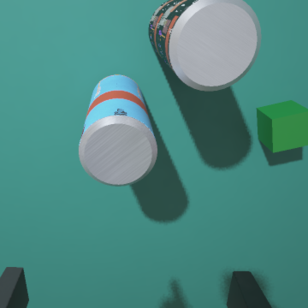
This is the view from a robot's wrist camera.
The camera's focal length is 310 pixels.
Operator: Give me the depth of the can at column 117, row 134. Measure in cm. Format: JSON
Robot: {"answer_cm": 19.5}
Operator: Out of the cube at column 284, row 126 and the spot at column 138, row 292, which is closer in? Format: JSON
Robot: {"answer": "cube at column 284, row 126"}
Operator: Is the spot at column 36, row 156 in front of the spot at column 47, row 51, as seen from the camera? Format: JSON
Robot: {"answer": false}
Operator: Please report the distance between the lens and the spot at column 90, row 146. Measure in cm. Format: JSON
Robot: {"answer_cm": 19.7}
